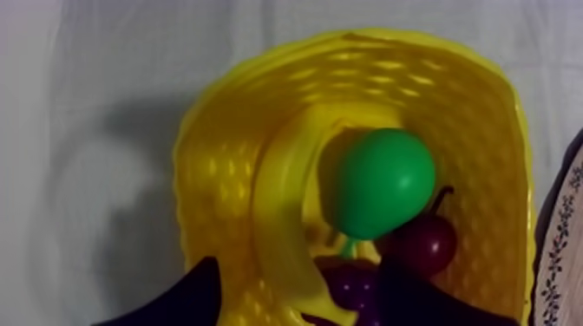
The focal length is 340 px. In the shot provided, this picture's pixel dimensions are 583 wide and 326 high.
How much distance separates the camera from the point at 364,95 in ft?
0.755

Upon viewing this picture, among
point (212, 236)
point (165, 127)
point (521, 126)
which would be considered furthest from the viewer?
point (165, 127)

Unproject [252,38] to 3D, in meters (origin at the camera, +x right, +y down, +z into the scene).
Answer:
(-0.034, -0.114, 0.285)

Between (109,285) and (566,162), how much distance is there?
480 mm

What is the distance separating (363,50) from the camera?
0.177 metres

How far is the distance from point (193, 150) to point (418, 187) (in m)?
0.149

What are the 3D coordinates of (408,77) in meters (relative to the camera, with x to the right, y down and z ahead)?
(0.073, -0.055, 0.195)

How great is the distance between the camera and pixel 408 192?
21.7 centimetres

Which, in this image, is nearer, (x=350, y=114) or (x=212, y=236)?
(x=212, y=236)

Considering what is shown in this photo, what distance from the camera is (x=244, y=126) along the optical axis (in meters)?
0.218

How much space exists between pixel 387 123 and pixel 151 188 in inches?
8.46

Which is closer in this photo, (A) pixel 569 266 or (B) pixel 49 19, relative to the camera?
(A) pixel 569 266

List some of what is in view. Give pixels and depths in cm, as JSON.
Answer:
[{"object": "board", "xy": [566, 231], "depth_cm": 23.7}, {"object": "grapes", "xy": [351, 285], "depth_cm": 23.3}, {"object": "basket", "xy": [468, 104], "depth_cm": 18.2}, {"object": "pear", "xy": [383, 182], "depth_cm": 21.7}, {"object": "small red fruit", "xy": [429, 244], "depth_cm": 22.2}, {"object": "banana", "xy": [278, 217], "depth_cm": 24.5}]

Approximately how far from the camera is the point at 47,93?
0.304 meters

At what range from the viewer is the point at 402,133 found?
23.1 cm

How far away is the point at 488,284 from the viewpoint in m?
0.187

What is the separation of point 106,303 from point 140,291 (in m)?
0.050

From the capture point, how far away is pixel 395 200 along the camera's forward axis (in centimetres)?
21.7
